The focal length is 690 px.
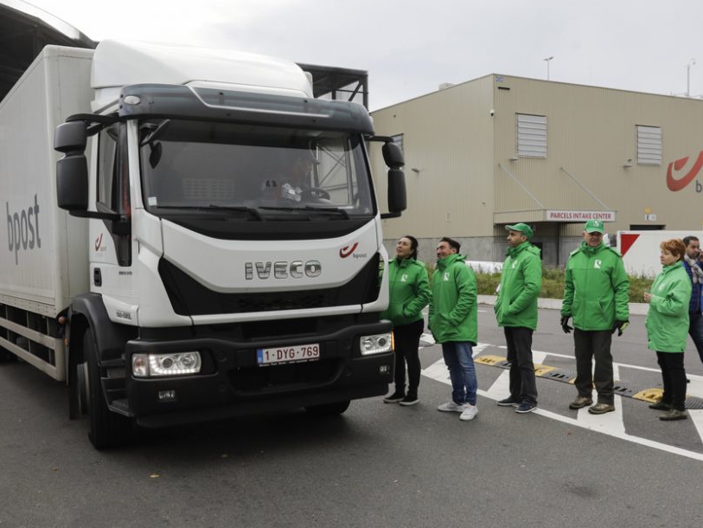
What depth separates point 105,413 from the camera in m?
5.42

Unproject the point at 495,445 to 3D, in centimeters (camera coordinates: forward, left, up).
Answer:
(550, -115, -145)

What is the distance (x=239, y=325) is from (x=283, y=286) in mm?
416

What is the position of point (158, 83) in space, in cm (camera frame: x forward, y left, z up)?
(514, 144, 135)

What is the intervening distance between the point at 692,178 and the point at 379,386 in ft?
131

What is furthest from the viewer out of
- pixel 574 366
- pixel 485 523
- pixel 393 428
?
pixel 574 366

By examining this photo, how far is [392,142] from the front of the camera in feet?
19.7

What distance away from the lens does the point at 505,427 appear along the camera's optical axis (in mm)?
6053

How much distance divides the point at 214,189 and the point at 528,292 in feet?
10.2

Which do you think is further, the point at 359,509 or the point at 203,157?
the point at 203,157

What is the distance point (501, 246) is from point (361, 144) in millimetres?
29366

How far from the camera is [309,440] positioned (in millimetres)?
5759

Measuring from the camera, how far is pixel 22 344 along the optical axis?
7.94 meters

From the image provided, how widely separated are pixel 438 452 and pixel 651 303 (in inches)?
97.4

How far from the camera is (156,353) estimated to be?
15.2 feet

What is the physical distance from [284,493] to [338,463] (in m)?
0.72

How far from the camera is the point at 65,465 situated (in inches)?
205

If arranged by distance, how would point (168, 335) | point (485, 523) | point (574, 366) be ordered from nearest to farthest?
1. point (485, 523)
2. point (168, 335)
3. point (574, 366)

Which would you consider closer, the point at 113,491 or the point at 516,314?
the point at 113,491

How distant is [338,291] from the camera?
17.2 feet

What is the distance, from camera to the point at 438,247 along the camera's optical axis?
267 inches

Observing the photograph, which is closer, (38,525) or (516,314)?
(38,525)

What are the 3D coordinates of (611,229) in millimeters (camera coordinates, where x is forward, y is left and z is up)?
(36893, -13963, 1832)
